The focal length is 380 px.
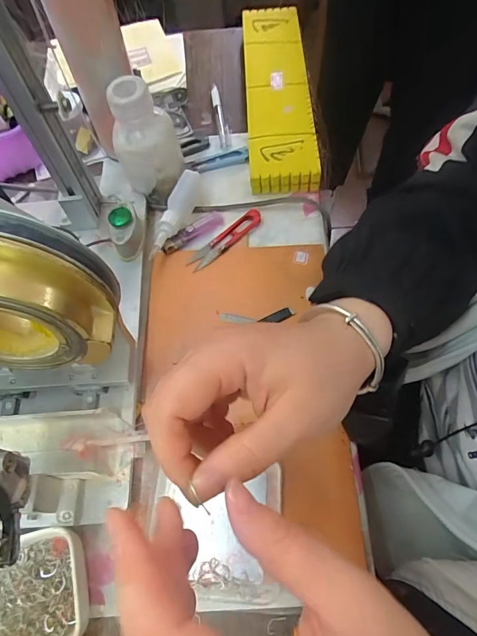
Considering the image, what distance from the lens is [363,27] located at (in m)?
0.885

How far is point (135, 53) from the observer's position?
0.609 meters

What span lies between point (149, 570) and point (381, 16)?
107.1 centimetres

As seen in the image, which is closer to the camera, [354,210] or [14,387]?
[14,387]

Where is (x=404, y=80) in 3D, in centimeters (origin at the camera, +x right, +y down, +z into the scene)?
(38.0, -53.4, 93.5)

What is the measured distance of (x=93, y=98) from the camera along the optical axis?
0.468 m

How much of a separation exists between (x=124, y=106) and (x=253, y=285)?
0.661ft

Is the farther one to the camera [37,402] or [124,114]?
[124,114]

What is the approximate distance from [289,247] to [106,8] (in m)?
0.278

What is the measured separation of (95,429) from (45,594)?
124mm

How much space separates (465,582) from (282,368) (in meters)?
0.225

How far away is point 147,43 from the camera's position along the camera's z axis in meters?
0.621

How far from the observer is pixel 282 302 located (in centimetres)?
39.3

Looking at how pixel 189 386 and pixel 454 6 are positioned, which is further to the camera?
pixel 454 6

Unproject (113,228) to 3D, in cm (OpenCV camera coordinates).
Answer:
(-12.4, -8.6, 39.1)

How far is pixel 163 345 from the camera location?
1.208ft

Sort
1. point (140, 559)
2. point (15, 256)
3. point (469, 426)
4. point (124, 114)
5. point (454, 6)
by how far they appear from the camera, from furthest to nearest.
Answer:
point (454, 6)
point (124, 114)
point (469, 426)
point (15, 256)
point (140, 559)

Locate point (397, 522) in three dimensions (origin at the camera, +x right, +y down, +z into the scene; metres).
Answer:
(0.146, 0.190, 0.326)

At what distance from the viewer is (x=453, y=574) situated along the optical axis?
0.834ft

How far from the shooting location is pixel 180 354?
0.363 metres

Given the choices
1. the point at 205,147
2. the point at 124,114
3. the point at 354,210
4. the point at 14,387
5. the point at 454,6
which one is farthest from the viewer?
the point at 354,210

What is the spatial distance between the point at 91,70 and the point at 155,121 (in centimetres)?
10.4

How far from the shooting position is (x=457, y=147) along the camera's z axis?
0.969ft
